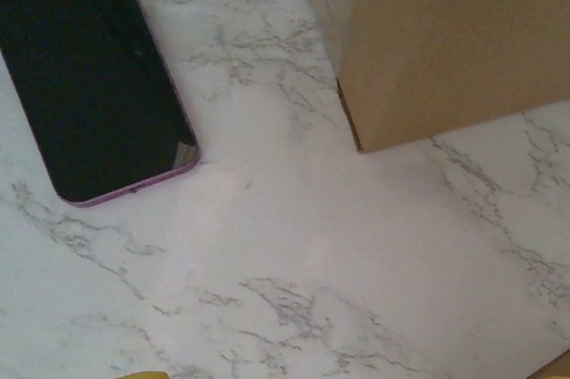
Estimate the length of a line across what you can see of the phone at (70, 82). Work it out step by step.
True size ≈ 7.2 cm
Endpoints: (20, 103), (159, 48)
Size in pixels = √((159 - 20)² + (103 - 48)²) = 149 px
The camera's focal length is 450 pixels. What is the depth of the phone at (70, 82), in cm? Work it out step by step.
Depth = focal length · true size / size in pixels = 450 · 7.2 / 149 = 21.7 cm
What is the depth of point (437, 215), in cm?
24.7
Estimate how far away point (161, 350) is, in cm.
21.7
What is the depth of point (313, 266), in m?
0.234
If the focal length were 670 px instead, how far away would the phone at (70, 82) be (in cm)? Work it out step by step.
Depth = focal length · true size / size in pixels = 670 · 7.2 / 149 = 32.4 cm
